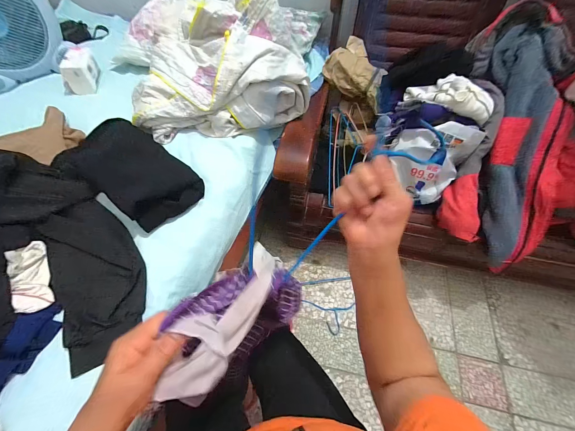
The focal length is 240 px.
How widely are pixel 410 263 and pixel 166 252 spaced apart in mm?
954

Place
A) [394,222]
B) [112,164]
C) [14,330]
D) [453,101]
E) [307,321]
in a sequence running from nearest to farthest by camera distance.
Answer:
[394,222], [14,330], [112,164], [453,101], [307,321]

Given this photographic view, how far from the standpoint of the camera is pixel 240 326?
277mm

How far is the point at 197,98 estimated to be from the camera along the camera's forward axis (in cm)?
63.8

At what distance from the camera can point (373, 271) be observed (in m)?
0.285

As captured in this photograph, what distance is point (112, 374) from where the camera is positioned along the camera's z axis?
0.214 m

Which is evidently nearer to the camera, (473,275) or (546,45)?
(546,45)

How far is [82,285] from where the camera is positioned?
46.1cm

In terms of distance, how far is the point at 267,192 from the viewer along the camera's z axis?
1099mm

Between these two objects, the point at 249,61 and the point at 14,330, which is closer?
the point at 14,330

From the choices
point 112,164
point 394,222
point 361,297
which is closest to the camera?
point 394,222

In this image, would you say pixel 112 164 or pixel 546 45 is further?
pixel 546 45

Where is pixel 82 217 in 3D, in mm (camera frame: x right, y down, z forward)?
(-445, 4, 524)

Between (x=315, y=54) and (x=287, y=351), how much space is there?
37.35 inches

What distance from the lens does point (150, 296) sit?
1.496 ft

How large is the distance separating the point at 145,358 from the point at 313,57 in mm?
979

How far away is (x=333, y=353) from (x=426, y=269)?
20.90 inches

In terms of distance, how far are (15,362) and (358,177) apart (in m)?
0.606

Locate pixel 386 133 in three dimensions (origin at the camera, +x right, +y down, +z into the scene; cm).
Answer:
(30.9, -25.6, 75.4)

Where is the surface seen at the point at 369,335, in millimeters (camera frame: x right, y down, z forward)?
(111, 164, 328)

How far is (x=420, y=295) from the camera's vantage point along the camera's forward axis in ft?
3.267

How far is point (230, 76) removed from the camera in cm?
59.4

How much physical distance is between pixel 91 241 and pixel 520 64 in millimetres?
1205
